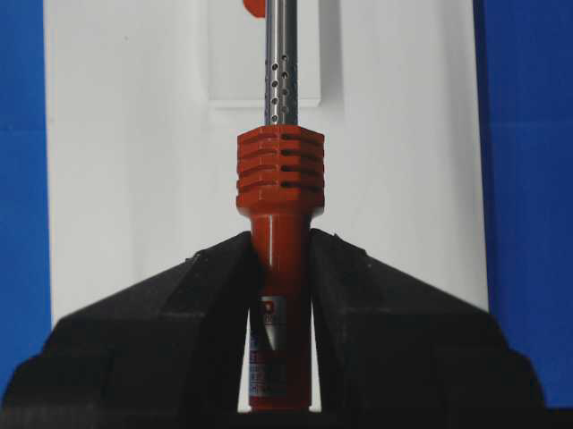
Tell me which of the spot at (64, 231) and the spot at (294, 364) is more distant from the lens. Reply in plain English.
As for the spot at (64, 231) and the spot at (294, 364), the farther away is the spot at (64, 231).
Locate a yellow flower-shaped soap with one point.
The camera can't see the yellow flower-shaped soap from here.
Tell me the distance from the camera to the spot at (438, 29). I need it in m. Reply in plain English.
The picture puts the spot at (438, 29) at a depth of 0.312 metres.
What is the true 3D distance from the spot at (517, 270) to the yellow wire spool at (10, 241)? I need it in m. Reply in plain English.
This image doesn't seem to have a yellow wire spool in it.
